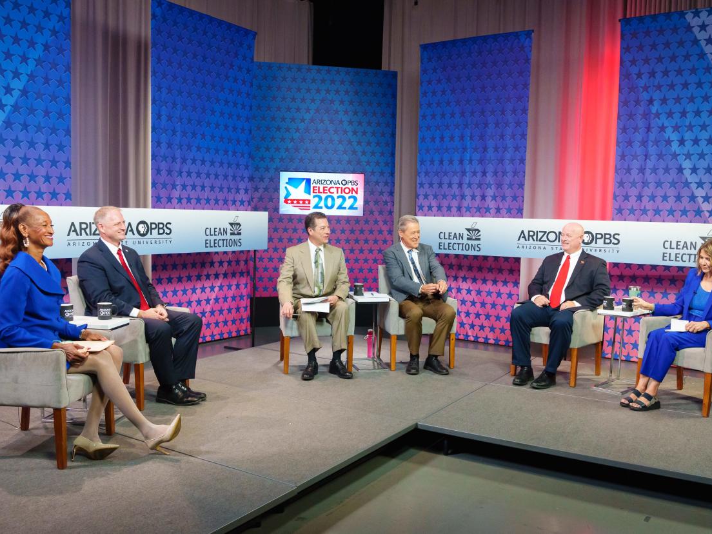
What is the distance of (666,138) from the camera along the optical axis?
5769mm

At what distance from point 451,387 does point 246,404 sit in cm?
155

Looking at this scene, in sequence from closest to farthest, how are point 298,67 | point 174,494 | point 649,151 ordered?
point 174,494, point 649,151, point 298,67

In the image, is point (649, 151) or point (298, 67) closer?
point (649, 151)

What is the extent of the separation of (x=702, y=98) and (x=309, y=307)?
3.92 meters

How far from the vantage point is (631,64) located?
588cm

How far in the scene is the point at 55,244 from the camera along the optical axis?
4823 millimetres

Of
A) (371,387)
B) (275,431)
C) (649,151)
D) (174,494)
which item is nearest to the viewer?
(174,494)

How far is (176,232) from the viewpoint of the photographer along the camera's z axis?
579cm

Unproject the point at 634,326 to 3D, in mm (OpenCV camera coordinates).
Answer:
(2648, 568, 6061)

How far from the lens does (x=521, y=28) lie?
672 centimetres

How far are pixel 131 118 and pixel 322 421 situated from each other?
345 centimetres

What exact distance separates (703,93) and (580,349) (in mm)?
2595

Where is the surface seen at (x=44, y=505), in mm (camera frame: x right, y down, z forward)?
(-1337, 1027, 2789)

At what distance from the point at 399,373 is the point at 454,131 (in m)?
2.85

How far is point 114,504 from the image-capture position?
281cm

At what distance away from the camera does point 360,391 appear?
473 cm

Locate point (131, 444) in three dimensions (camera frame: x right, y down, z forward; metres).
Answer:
(-1.24, 0.98, 3.59)

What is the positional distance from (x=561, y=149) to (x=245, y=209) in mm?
3342

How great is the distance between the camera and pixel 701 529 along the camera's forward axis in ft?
9.93

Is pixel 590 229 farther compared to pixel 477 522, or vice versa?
pixel 590 229

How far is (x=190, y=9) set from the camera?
612 centimetres

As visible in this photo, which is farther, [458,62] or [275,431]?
[458,62]
